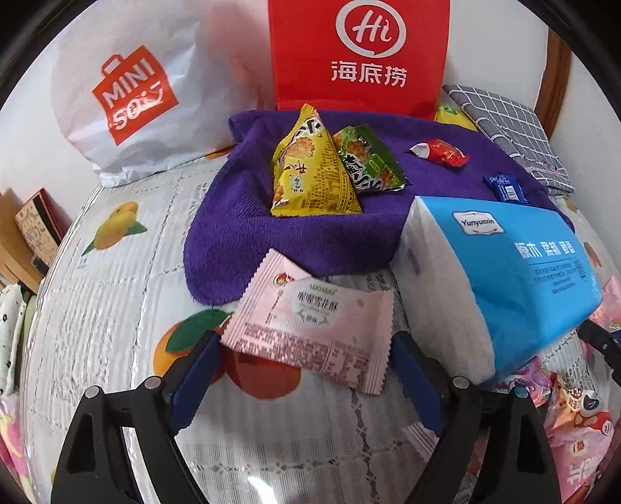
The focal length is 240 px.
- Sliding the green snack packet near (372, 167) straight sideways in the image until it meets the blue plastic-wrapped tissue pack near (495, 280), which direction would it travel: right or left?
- right
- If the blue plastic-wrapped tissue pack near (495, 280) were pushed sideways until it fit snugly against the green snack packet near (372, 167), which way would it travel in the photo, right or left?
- left
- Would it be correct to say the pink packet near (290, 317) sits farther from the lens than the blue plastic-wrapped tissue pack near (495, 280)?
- yes
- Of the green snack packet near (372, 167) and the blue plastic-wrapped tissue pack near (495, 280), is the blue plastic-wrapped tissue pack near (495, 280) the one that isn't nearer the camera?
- no
